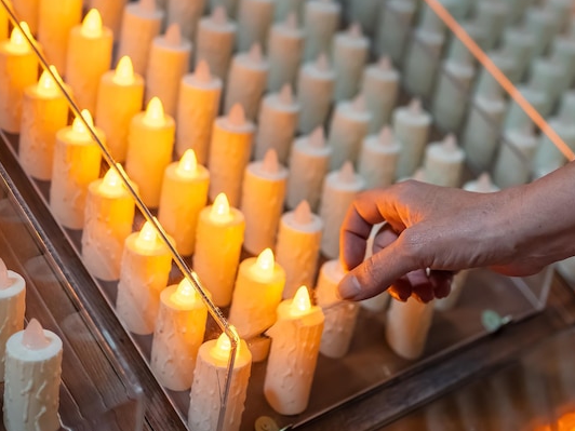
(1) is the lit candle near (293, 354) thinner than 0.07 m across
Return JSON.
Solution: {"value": true}
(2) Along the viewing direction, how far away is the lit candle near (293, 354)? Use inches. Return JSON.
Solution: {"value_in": 47.7}
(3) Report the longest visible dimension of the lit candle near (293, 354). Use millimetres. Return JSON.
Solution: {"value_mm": 99}
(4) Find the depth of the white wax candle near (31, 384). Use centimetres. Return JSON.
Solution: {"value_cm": 108.7}
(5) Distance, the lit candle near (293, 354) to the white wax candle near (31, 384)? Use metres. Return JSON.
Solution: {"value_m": 0.218}
